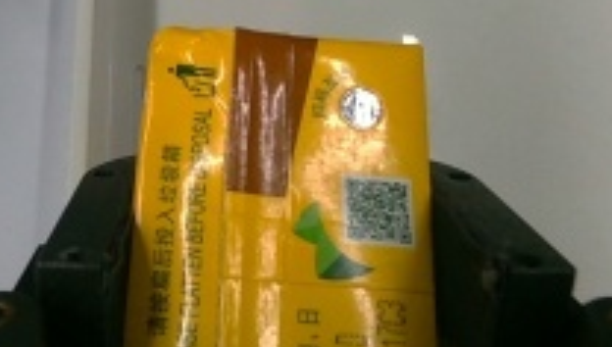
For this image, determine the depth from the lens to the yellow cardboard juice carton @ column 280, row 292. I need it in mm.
81
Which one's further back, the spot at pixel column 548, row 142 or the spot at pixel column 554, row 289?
spot at pixel column 548, row 142
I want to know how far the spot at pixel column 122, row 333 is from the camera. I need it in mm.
77
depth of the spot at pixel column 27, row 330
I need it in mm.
62
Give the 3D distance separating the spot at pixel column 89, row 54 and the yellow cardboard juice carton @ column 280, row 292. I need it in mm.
110
